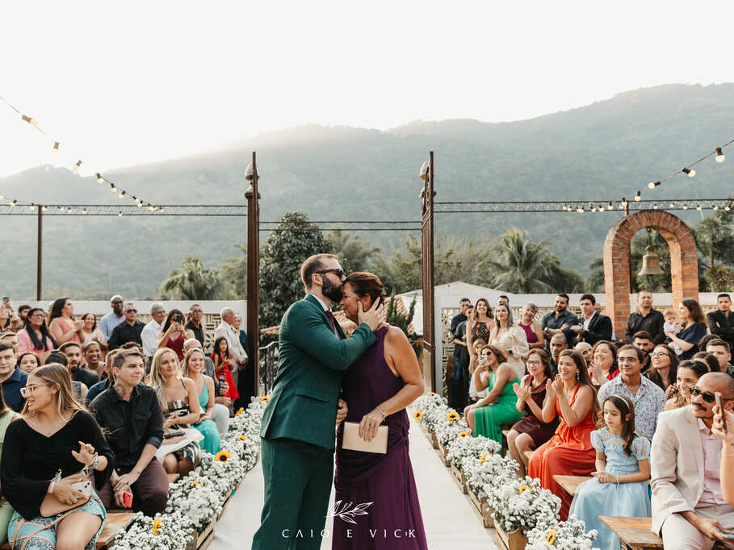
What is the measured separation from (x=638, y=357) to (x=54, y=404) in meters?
3.76

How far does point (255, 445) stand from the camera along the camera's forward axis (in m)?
6.44

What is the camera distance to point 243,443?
20.0ft

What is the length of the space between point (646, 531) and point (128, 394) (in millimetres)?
3265

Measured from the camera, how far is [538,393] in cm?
558

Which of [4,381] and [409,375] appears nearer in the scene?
[409,375]

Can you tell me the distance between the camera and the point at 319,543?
10.1 ft

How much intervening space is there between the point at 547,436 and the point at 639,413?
1269 mm

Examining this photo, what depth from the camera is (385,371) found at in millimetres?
3082

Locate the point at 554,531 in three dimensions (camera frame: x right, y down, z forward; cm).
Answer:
(96, 133, 322)

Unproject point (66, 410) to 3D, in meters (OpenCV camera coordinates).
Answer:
(-1.68, 0.76, 3.41)

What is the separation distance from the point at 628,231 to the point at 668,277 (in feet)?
106

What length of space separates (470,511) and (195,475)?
7.23 feet

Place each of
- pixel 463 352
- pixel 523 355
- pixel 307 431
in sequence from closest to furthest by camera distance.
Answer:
pixel 307 431, pixel 523 355, pixel 463 352

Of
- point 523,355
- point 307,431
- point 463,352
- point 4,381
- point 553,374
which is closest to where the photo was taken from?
point 307,431

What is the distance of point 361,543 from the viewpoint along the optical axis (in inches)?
121

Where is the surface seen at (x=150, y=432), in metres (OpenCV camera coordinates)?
(-1.50, 1.09, 4.25)

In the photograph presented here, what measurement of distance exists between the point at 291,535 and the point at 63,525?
1.24 m

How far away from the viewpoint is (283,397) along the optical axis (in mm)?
3018

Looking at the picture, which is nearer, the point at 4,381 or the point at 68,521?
the point at 68,521

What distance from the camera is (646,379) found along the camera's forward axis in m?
4.49

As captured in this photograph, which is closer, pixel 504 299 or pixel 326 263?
pixel 326 263

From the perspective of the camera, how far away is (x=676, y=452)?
313 centimetres
